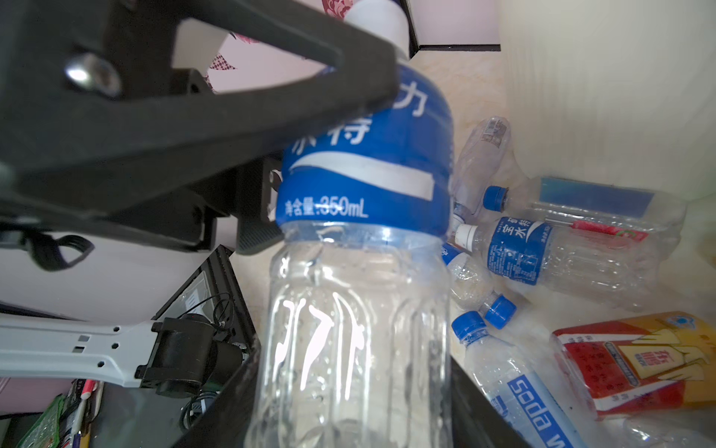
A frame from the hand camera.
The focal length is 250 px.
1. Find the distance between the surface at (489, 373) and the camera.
10.4 inches
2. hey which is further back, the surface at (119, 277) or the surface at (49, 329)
the surface at (119, 277)
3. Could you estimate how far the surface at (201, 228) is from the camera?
4.2 inches
